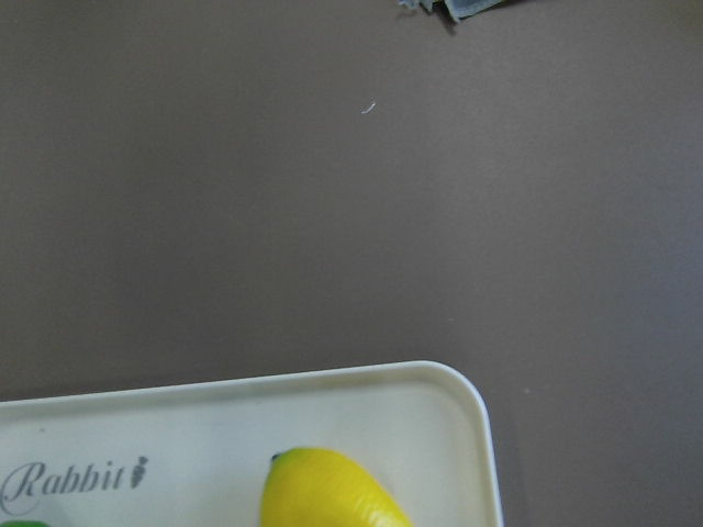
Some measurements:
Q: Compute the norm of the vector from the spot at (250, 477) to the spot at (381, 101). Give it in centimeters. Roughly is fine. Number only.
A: 24
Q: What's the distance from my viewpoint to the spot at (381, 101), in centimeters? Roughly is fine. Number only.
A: 34
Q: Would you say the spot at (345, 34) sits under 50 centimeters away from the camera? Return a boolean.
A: true
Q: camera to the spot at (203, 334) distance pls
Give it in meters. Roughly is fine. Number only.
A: 0.31
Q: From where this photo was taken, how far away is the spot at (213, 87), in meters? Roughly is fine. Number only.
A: 0.35
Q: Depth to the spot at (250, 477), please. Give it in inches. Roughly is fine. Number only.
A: 11
